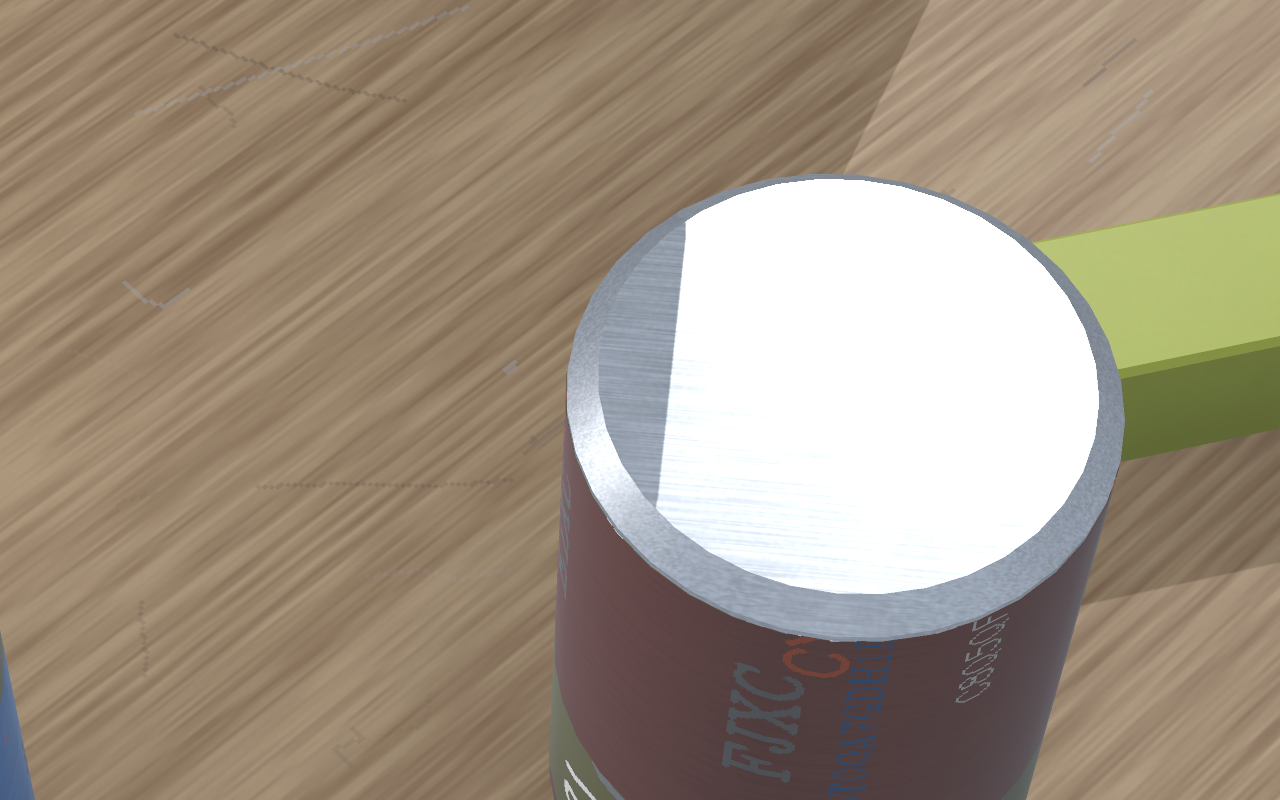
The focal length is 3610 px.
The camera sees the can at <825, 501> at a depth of 18.2 inches.
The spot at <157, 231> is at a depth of 24.4 inches.
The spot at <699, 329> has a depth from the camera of 18.8 inches.
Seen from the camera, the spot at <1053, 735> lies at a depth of 22.5 inches.
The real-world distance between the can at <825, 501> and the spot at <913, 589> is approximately 0.7 inches.
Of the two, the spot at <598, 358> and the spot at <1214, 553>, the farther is the spot at <1214, 553>.
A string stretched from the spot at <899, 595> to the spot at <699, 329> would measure 1.9 inches.
